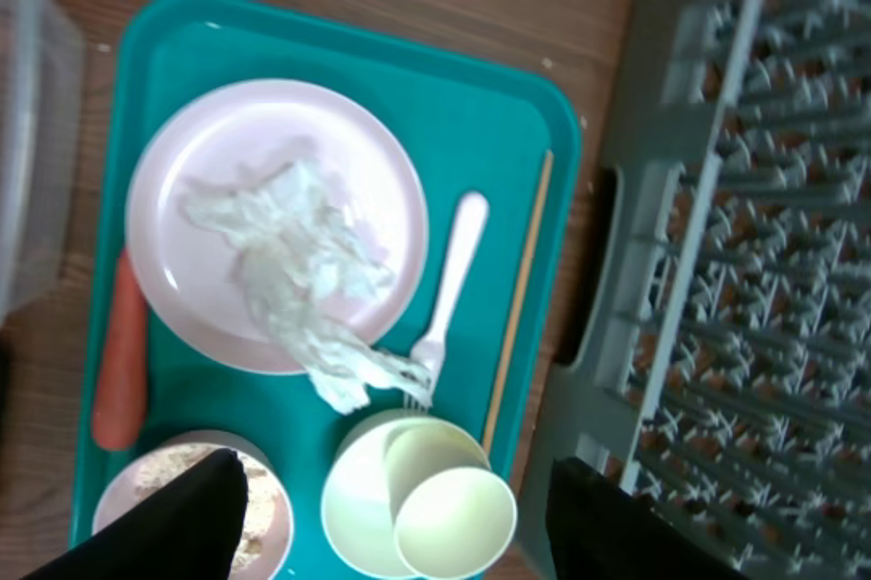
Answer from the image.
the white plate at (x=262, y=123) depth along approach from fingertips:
265 mm
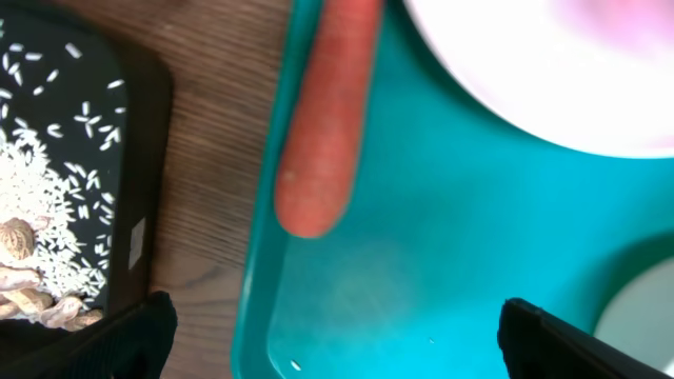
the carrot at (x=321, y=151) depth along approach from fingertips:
49 mm
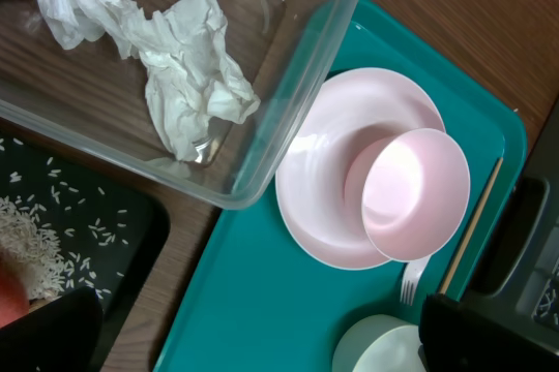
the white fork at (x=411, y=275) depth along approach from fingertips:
214 mm
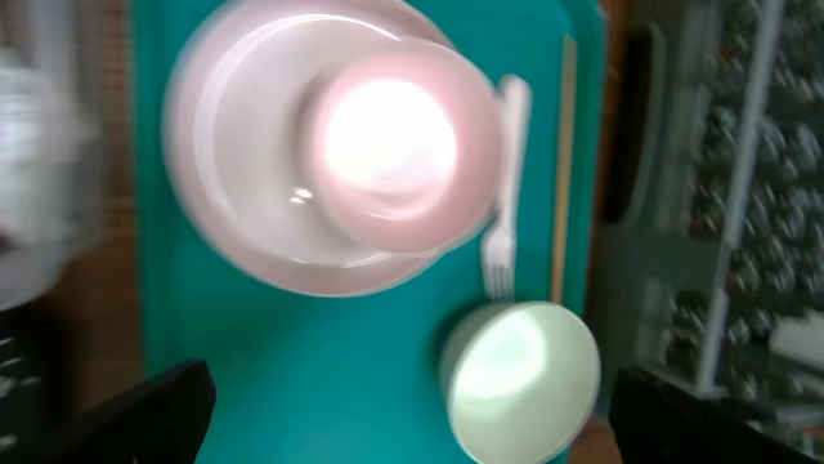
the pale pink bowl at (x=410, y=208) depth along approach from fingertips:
192 mm
